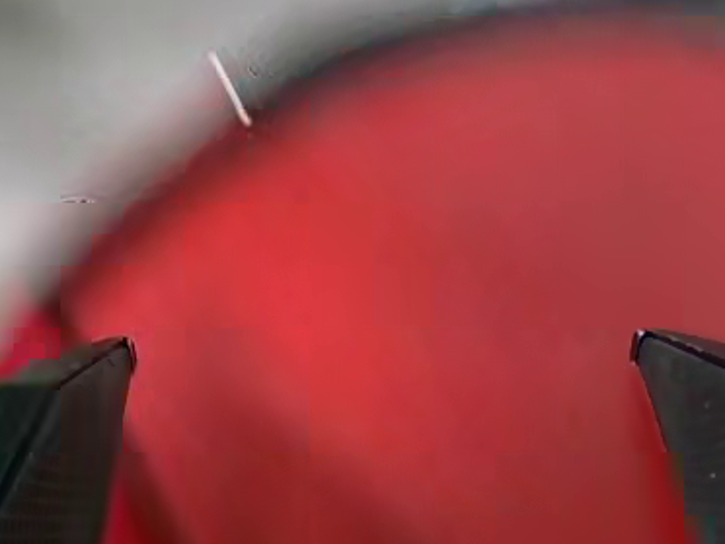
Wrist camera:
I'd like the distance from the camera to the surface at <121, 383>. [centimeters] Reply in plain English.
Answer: Roughly 9.9 centimeters.
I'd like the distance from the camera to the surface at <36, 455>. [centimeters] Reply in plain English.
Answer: Roughly 6.8 centimeters.
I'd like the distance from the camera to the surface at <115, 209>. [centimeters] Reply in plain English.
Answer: Roughly 15.1 centimeters.
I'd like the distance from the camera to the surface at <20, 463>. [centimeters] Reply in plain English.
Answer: Roughly 6.6 centimeters.
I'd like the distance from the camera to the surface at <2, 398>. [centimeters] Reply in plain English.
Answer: Roughly 7.4 centimeters.
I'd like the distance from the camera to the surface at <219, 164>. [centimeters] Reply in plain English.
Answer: Roughly 15.5 centimeters.
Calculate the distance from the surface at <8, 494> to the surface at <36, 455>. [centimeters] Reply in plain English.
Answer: About 0.6 centimeters, straight-line.
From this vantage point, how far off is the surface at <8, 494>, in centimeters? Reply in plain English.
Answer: That's 6.3 centimeters.
